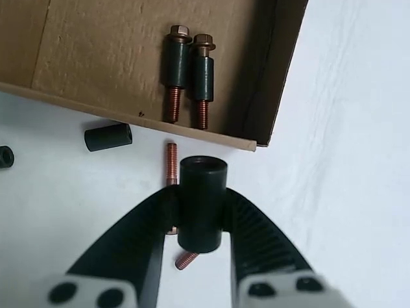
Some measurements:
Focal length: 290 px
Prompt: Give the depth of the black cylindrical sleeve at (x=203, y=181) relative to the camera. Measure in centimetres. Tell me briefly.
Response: Estimated at 12.2 centimetres.

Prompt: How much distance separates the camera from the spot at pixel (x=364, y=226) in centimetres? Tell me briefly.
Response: The camera is 25.2 centimetres from the spot at pixel (x=364, y=226).

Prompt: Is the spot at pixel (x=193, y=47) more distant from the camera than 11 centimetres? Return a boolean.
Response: true

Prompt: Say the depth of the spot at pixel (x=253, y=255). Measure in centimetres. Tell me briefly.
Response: Estimated at 9.1 centimetres.

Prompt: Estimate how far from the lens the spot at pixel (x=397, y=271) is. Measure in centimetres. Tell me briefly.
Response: That's 25.3 centimetres.

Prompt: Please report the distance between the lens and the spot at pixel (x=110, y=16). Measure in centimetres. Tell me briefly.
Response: It's about 23.9 centimetres away.

